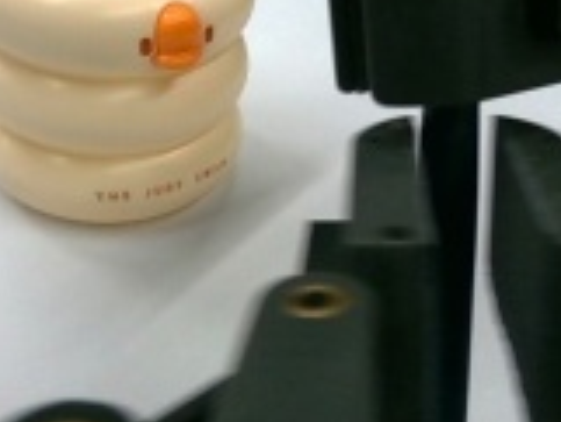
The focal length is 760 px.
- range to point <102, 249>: 0.30 m
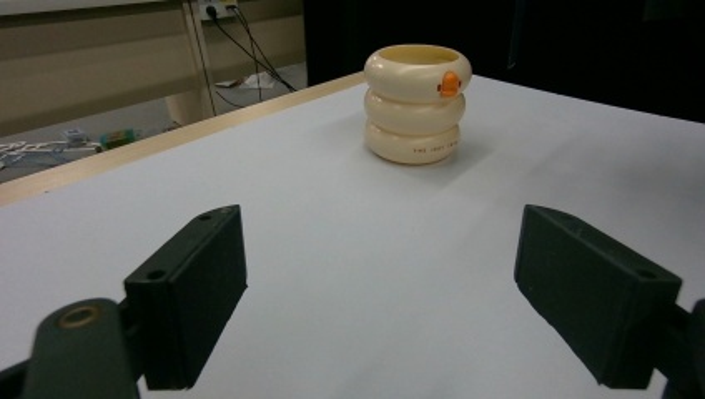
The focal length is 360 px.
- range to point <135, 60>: 1.41 m
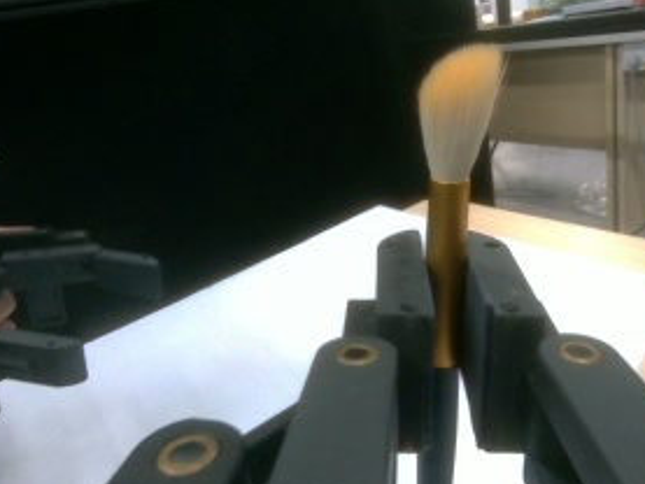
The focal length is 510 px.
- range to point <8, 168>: 1.11 m
